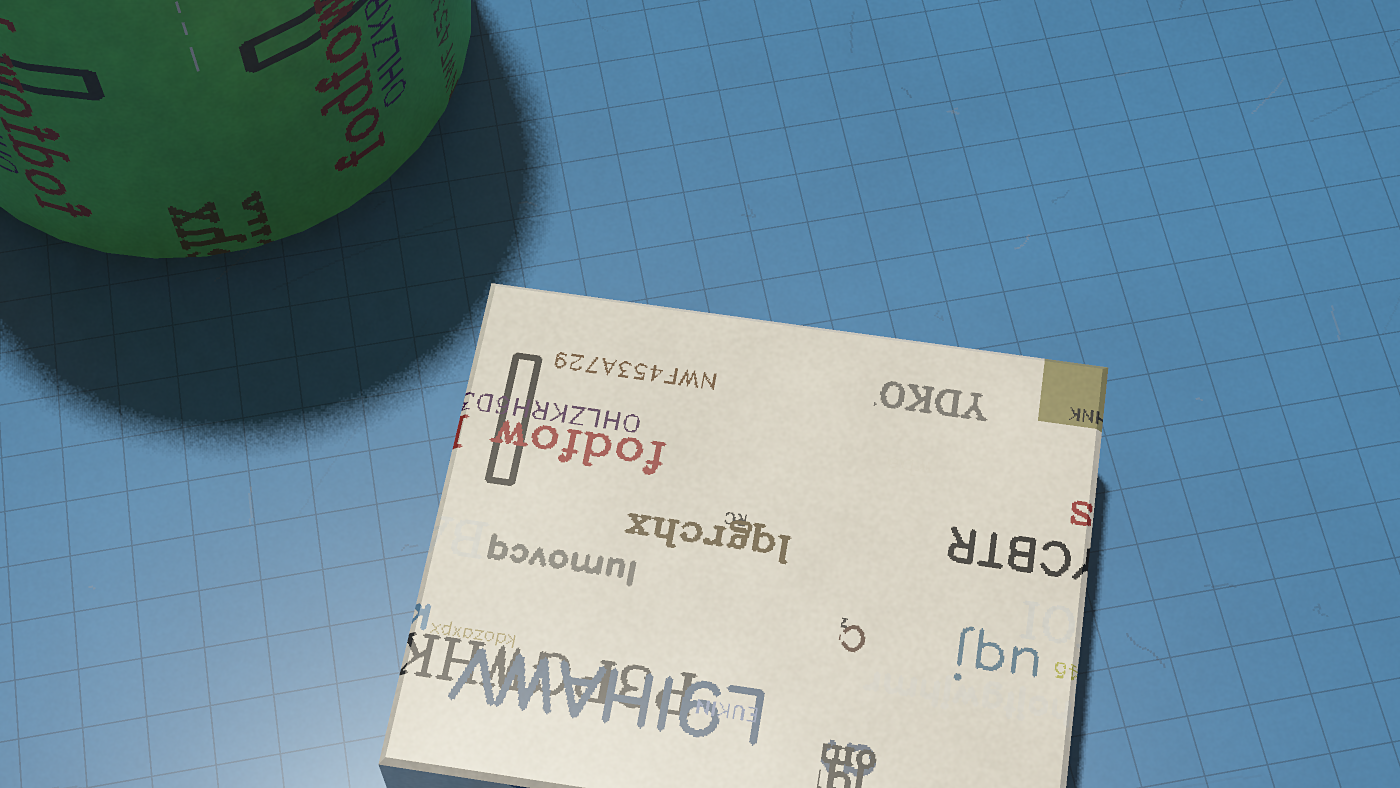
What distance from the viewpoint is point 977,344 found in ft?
1.204

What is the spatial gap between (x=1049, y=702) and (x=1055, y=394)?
0.043 metres

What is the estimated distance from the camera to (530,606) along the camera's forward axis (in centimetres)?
31.9

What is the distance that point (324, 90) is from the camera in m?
0.347

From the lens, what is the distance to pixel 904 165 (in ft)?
1.252

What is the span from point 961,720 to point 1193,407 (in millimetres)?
74

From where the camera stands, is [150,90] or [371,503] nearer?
[150,90]

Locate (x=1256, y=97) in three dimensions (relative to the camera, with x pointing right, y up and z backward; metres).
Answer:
(0.085, 0.045, -0.387)

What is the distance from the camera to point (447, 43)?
0.372 m

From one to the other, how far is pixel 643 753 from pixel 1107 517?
82mm

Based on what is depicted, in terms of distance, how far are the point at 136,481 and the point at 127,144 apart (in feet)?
0.159

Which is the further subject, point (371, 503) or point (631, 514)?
point (371, 503)

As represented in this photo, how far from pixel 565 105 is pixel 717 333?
65 mm

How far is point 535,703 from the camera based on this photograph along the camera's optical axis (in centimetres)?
31.3

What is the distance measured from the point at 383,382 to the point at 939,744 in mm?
103

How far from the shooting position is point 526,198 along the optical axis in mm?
379

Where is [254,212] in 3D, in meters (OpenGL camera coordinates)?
(-0.063, 0.026, -0.361)

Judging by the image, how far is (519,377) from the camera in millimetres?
335

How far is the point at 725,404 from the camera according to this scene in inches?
13.10

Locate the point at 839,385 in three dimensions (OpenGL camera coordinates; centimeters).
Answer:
(1.8, 0.1, -33.4)

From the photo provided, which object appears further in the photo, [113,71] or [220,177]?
[220,177]
